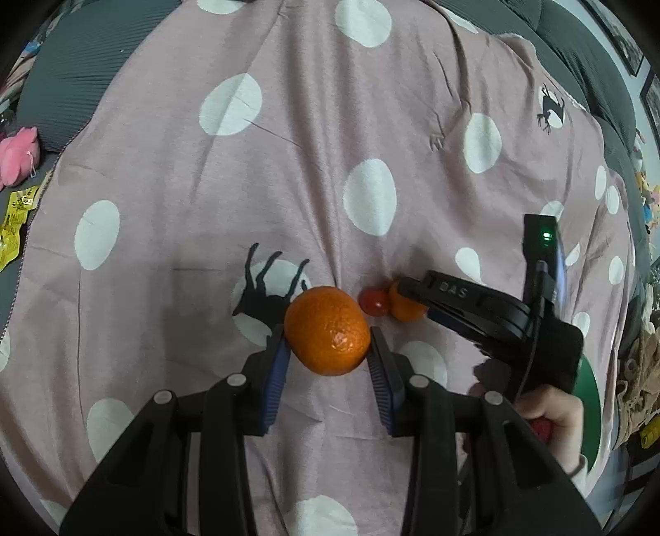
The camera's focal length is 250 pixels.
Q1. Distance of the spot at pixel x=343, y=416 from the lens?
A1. approximately 18.4 centimetres

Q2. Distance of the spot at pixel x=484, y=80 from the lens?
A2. approximately 18.7 centimetres

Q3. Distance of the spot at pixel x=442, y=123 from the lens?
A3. approximately 22.4 centimetres

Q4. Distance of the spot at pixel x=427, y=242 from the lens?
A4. approximately 27.9 centimetres

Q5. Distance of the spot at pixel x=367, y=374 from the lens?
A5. approximately 21.4 centimetres

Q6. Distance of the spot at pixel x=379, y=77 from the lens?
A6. approximately 19.5 centimetres

